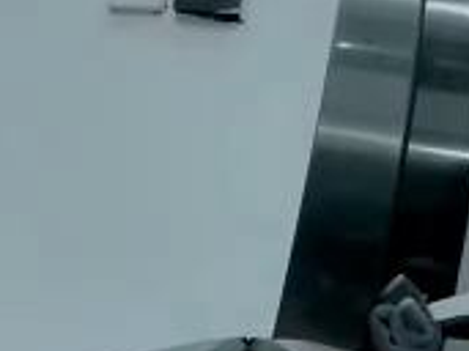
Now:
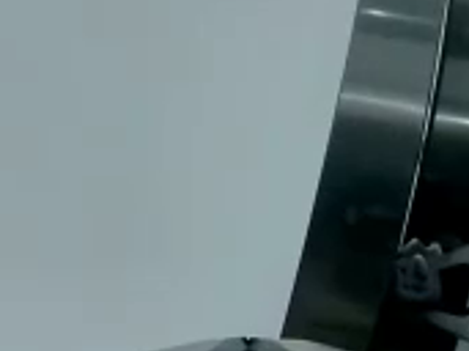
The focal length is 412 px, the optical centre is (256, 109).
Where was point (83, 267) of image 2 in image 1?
[54, 323]
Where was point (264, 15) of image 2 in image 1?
[234, 65]
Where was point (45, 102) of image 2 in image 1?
[10, 152]
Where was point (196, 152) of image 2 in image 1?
[167, 206]
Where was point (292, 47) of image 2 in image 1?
[262, 99]
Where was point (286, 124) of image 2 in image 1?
[259, 178]
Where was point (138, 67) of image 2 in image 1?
[106, 117]
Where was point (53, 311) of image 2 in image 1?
out of view
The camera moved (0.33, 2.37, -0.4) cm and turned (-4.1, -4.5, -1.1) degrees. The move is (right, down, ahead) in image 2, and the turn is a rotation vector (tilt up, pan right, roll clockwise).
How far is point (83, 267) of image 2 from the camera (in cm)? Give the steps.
In image 1: (54, 323)
Lens distortion: too large to triangulate
Depth: about 46.7 cm
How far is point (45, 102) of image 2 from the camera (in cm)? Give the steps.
In image 1: (10, 152)
Lens distortion: too large to triangulate
Depth: about 54.1 cm
